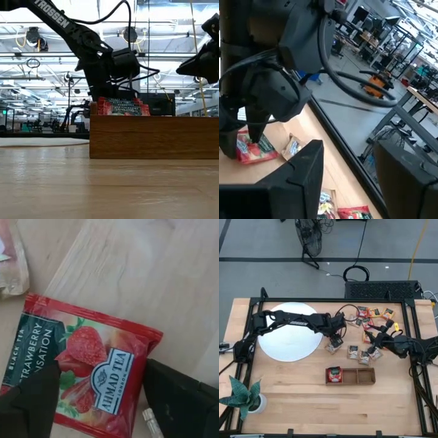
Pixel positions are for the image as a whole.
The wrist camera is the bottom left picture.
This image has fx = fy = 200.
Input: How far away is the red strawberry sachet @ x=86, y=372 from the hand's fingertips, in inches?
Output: About 0.7 in from the red strawberry sachet @ x=86, y=372.
